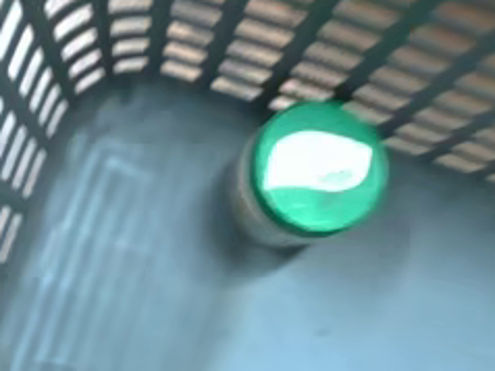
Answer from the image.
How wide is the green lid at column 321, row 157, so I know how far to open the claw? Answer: Looks like 0.065 meters.
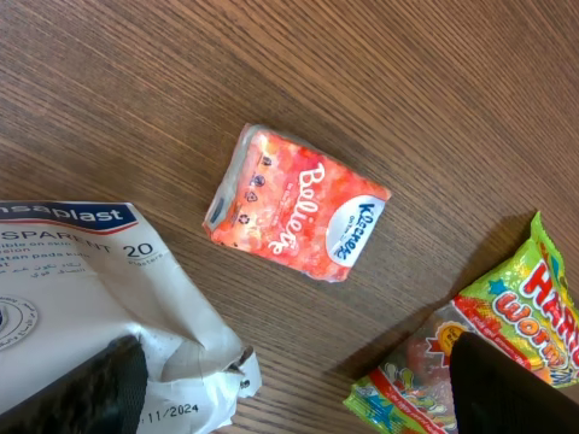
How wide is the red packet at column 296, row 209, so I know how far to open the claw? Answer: Looks like 0.072 meters.
